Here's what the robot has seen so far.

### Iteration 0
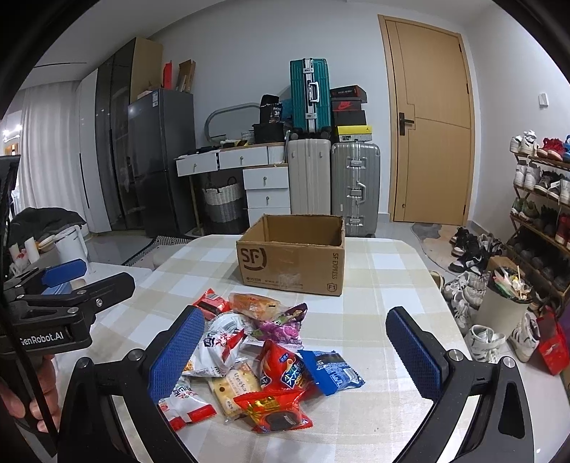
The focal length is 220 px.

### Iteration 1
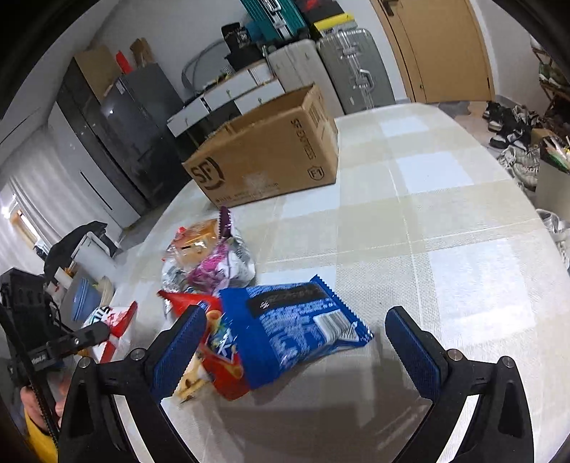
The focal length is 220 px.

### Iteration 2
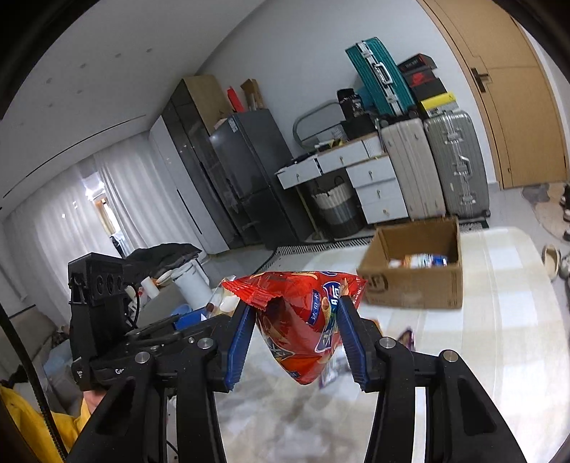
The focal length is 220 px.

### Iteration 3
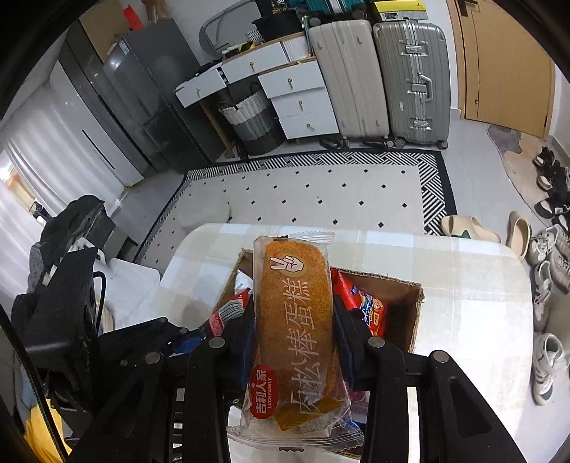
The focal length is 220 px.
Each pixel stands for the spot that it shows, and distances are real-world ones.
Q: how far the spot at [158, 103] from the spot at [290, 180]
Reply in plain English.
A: Close to 53.8in.
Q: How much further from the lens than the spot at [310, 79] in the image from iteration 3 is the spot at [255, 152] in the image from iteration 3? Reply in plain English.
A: Something like 23.1in.
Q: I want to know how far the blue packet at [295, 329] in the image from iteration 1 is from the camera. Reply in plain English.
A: The blue packet at [295, 329] in the image from iteration 1 sits about 4.4in away.
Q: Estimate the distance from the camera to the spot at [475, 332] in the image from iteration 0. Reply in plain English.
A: The spot at [475, 332] in the image from iteration 0 sits about 22.8in away.
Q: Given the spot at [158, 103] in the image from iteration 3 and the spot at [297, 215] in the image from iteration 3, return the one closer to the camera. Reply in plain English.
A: the spot at [297, 215] in the image from iteration 3
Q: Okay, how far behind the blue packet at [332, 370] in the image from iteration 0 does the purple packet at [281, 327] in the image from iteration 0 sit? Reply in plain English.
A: My estimate is 2.6in.
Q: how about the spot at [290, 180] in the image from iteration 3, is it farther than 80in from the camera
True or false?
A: False.
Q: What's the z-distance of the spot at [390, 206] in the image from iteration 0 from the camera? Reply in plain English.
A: Around 84.3in.
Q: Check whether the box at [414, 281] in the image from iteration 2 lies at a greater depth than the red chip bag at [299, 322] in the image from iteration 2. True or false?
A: True.
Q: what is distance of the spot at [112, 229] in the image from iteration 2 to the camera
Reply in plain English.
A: Roughly 119.1in from the viewpoint.
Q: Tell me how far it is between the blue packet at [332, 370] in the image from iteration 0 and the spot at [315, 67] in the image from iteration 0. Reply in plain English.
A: It's about 76.7in.
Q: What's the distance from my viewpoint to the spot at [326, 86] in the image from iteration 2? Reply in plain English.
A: Somewhere near 72.4in.
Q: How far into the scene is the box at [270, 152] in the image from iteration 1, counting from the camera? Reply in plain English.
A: Looks like 10.6in.
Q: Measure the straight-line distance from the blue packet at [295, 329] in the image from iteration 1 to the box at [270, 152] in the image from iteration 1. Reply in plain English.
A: Approximately 8.7in.
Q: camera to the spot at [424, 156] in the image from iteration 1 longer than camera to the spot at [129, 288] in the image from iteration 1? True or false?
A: False.
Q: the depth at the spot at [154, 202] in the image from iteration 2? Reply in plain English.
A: Approximately 129.4in.
